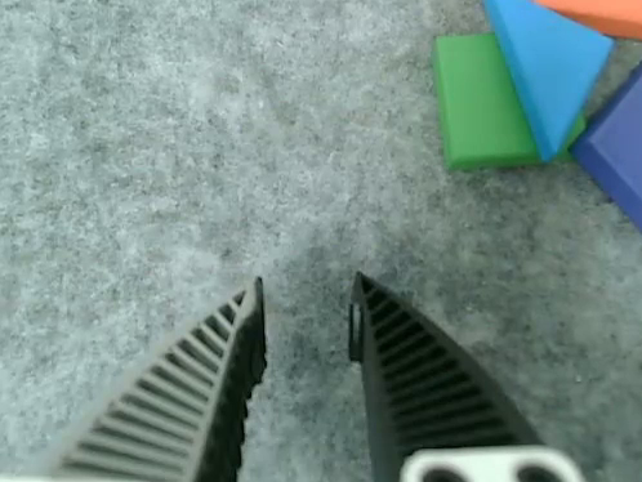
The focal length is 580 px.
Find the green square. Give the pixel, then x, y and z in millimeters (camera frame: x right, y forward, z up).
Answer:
[480, 99], at (39, 141, 34)

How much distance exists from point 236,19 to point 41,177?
0.224 ft

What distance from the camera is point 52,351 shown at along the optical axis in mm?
147

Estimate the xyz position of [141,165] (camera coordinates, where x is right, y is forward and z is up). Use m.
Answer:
(-0.048, 0.156, 0.020)

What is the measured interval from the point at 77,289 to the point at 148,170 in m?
0.04

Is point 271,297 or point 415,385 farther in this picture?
point 271,297

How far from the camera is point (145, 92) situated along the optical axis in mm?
160

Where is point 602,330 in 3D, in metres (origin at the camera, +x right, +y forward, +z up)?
(0.066, 0.137, -0.021)

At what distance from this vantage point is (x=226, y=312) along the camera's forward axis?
119 mm

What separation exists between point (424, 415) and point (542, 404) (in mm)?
59

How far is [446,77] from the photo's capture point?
5.62 inches

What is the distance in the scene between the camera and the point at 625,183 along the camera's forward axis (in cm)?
13.8

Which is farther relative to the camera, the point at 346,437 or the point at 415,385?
the point at 346,437

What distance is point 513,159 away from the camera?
0.14 meters

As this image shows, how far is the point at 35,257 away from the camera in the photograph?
153mm

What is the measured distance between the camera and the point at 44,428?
14.3 centimetres

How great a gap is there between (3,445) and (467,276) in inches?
4.73
